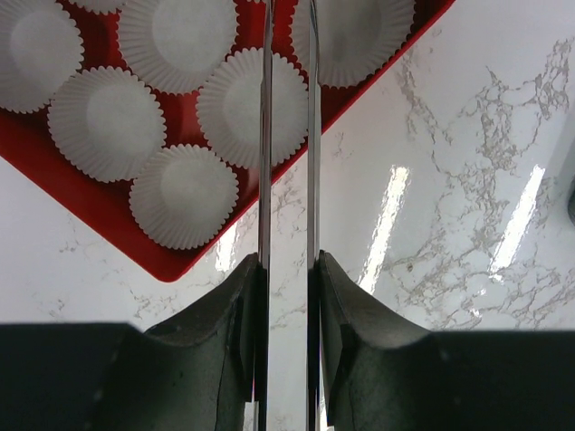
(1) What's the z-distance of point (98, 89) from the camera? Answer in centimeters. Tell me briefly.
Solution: It's 22.5 centimeters away.
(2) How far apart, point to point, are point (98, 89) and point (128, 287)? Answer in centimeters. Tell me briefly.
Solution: roughly 16.9 centimeters
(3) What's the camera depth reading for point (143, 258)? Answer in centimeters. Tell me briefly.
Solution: It's 23.7 centimeters away.
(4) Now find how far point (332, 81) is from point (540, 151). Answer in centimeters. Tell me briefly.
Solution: It's about 16.7 centimeters.
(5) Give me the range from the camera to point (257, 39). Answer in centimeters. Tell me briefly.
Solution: About 21.9 centimeters from the camera.
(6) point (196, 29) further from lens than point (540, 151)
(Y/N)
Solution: N
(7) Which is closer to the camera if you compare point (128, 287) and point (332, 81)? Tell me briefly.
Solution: Closer: point (332, 81)
